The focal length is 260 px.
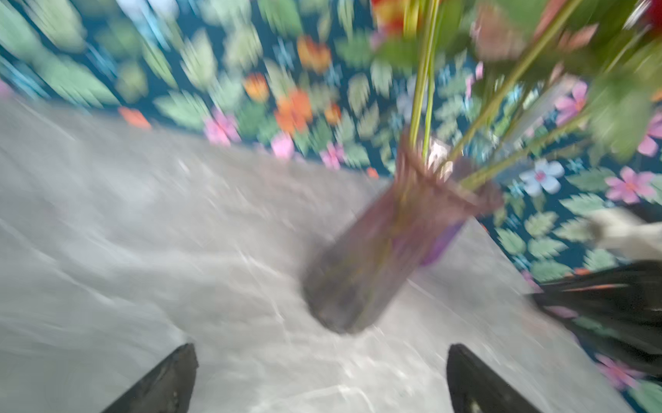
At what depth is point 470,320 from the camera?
1.411 feet

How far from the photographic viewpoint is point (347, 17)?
426 mm

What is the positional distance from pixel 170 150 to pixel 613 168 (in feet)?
2.844

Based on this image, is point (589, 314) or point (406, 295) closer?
point (589, 314)

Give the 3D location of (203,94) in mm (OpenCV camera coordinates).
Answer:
(-215, -176, 429)

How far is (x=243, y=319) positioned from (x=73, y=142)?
306 millimetres

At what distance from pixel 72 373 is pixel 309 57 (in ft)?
1.546

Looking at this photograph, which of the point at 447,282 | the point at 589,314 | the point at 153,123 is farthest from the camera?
the point at 447,282

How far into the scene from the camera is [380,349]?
12.45 inches

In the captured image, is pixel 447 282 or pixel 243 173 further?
pixel 447 282

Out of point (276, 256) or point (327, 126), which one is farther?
point (327, 126)

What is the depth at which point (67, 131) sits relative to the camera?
12.76 inches

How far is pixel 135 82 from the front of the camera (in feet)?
1.272

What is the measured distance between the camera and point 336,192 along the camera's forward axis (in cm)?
50.8

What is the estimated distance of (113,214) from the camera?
0.278m

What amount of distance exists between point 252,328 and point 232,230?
0.124m

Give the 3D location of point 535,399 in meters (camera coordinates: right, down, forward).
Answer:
(0.300, 0.266, 0.378)

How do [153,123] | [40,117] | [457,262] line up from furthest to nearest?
[457,262] → [153,123] → [40,117]

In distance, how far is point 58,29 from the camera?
1.066 feet

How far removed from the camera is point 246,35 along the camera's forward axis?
1.305ft

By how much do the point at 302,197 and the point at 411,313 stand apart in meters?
0.246

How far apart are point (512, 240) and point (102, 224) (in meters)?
0.866

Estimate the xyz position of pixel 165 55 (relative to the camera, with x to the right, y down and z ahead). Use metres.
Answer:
(-0.246, -0.210, 0.379)
